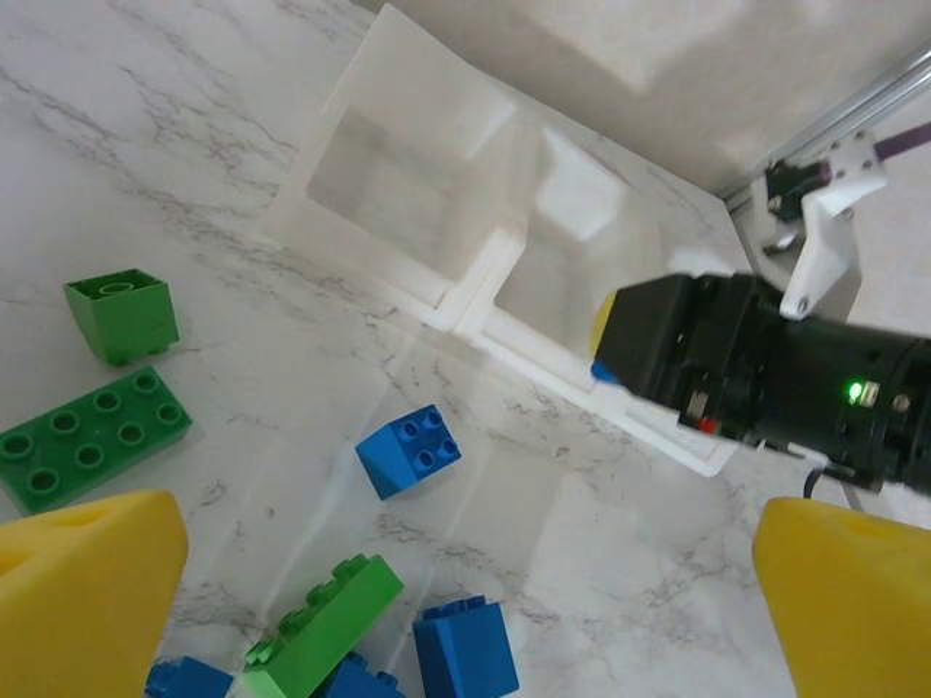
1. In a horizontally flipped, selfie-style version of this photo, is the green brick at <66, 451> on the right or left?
Right
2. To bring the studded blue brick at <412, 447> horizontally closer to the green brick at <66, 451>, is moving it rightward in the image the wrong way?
Yes
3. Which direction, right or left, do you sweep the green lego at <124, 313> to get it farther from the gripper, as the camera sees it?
Left
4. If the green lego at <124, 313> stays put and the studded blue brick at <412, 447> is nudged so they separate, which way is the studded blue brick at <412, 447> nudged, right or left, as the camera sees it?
Right
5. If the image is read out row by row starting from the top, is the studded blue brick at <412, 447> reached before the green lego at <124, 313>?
No
